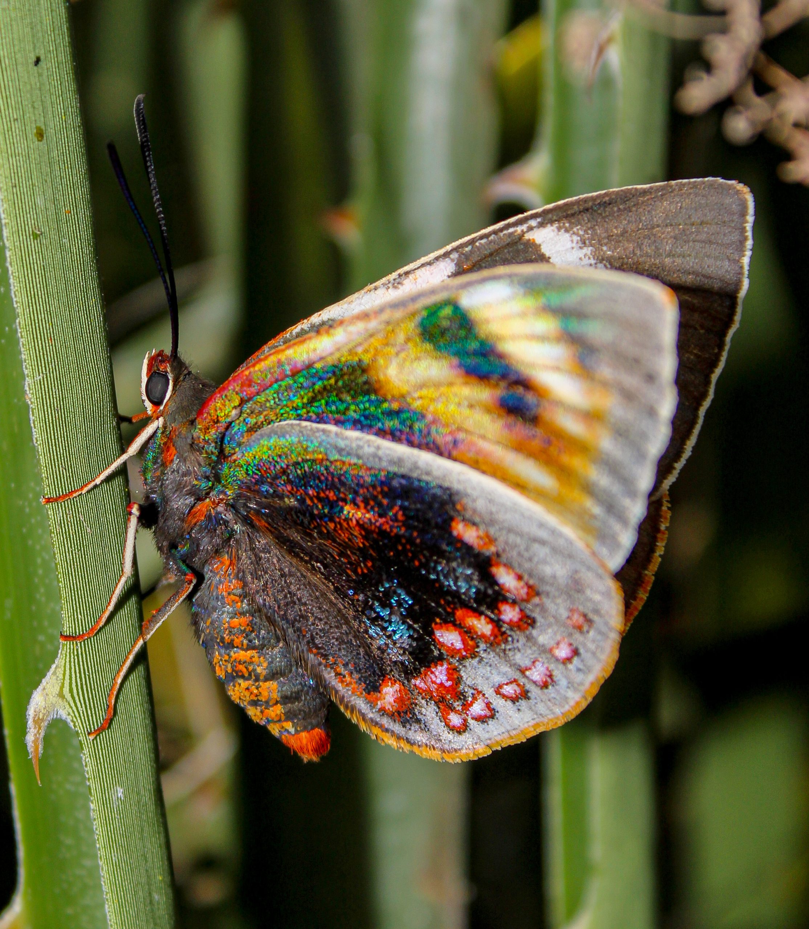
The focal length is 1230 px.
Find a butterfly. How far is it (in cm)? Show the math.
Position in the image: (442, 471)
Edge pixels: (90, 733), (748, 231)
Apparent size = √((748 - 90)² + (733 - 231)²) = 828 px
True size ≈ 6.5 cm
Distance from the camera = focal length · true size / apparent size = 1230 · 6.5 / 828 = 9.7 cm
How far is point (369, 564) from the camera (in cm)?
10.0
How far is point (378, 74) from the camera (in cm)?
12.5
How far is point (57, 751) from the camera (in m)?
0.083
